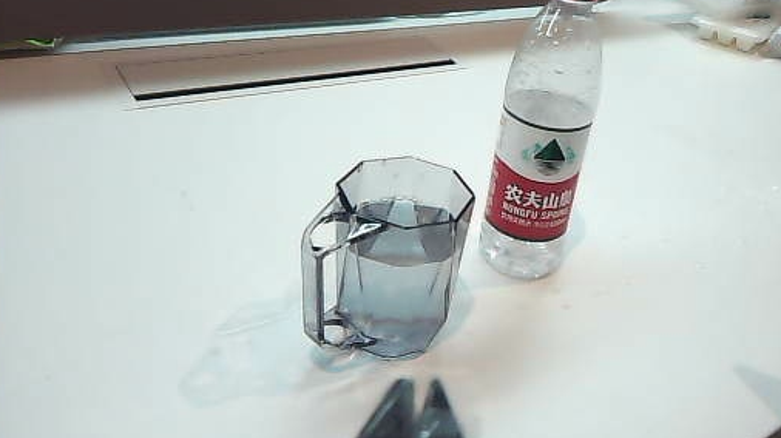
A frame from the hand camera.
Is the mug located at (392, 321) found on the right side of the jaws from the camera's view?

Nope

How far do I need to slide sideways to line up with the bottle located at (554, 74), in m?

0.050 to the right

How far from the camera would you say the mug is, in m?

0.423

After going 0.2 metres forward, am I still short of the bottle located at (554, 74)?

Yep

